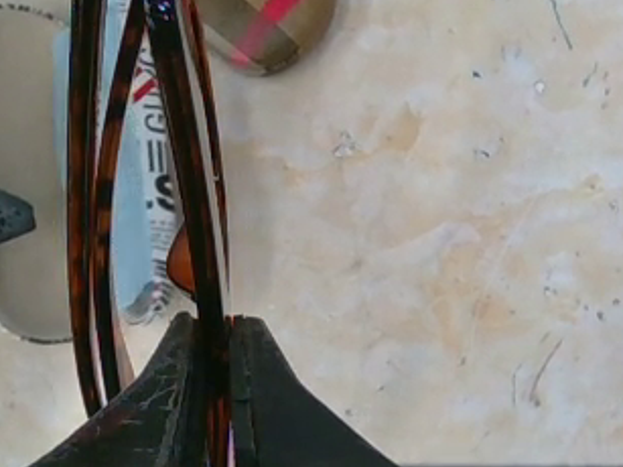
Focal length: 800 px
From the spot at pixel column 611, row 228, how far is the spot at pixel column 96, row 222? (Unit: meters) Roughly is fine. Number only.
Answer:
0.24
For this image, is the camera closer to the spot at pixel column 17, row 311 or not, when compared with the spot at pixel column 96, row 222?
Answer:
no
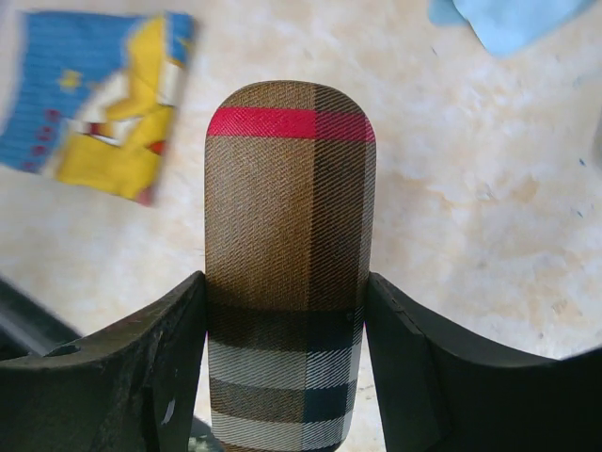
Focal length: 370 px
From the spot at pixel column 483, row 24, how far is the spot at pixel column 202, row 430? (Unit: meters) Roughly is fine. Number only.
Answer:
0.40
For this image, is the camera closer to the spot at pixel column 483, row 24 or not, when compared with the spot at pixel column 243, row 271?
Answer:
no
